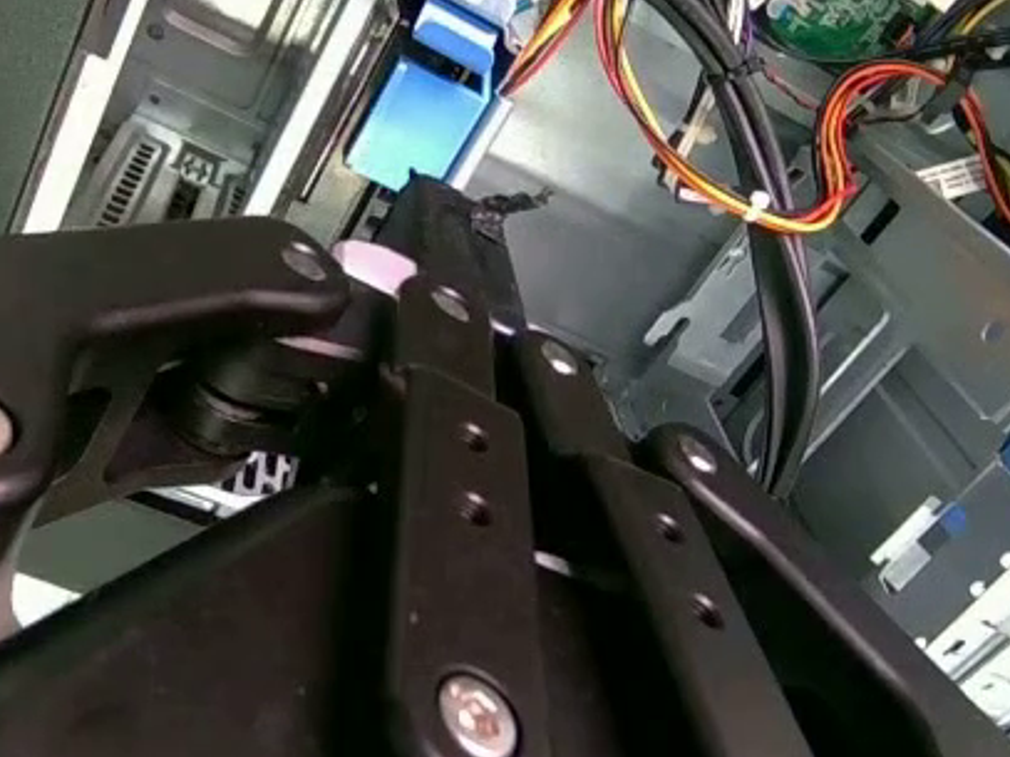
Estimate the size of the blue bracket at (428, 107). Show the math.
Actual span ≈ 4.0 cm
Opposite edges: (389, 187), (474, 16)
Span in the image = sqrt((474 - 389)^2 + (187 - 16)^2) = 191 px
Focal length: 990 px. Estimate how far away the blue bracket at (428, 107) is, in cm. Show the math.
Distance = focal length * actual span / span in the image = 990 * 4.0 / 191 = 20.7 cm
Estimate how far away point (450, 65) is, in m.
0.206
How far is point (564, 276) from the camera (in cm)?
40.2
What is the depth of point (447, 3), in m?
0.193
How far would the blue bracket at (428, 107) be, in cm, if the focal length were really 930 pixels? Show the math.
Distance = focal length * actual span / span in the image = 930 * 4.0 / 191 = 19.5 cm
